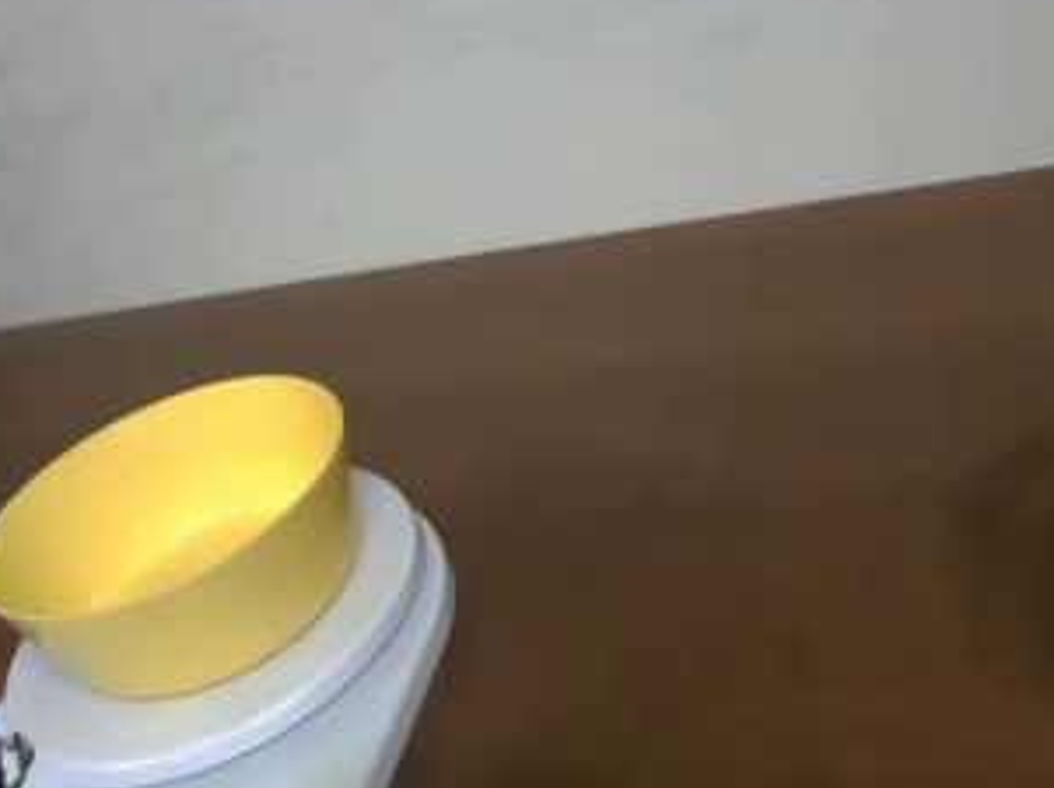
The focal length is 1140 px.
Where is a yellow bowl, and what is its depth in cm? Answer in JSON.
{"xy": [159, 551], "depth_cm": 40.2}
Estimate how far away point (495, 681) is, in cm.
36.4
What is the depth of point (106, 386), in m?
0.660
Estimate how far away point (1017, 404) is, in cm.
41.5
